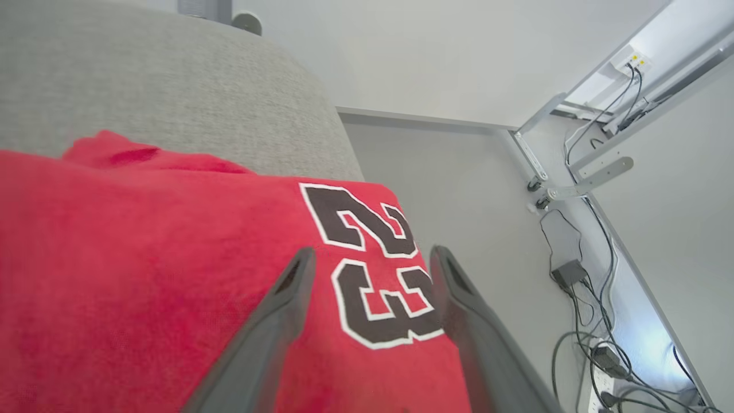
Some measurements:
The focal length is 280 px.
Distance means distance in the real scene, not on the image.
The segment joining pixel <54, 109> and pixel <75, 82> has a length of 1.0 inches.
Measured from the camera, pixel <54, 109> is 7.2 inches away.
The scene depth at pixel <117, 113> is 7.9 inches.
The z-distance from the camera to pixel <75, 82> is 7.7 inches.
